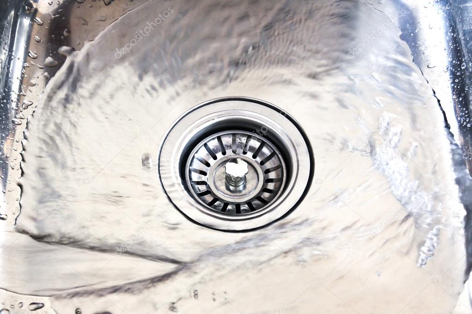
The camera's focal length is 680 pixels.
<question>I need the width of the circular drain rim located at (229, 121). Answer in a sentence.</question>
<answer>From the image, the width of the circular drain rim located at (229, 121) is estimated at 11.3 cm.</answer>
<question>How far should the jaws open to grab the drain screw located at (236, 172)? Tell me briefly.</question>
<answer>The drain screw located at (236, 172) is roughly 1.6 cm across.</answer>
